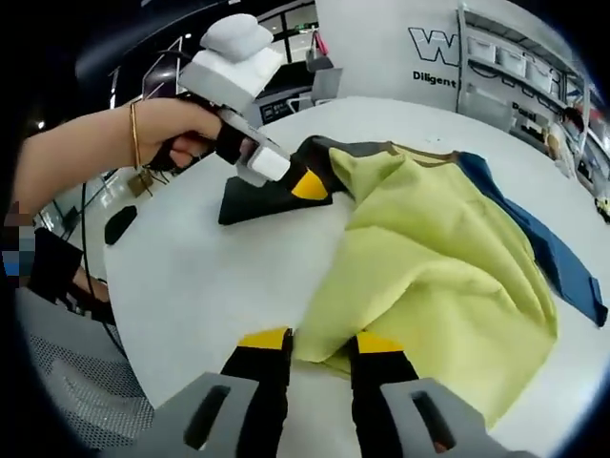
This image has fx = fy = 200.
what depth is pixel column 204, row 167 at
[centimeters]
36.7 centimetres, roughly.
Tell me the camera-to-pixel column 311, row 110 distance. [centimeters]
Roughly 61.9 centimetres.
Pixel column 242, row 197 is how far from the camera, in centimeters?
22.7 centimetres, roughly.
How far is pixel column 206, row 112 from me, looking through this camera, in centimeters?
The depth is 11.0 centimetres.
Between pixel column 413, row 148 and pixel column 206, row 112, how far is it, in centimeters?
Around 33.4 centimetres, point to point.
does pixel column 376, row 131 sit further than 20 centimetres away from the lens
Yes.
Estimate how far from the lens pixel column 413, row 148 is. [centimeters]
Estimated at 31.0 centimetres.
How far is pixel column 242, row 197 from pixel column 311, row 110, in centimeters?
57.5 centimetres
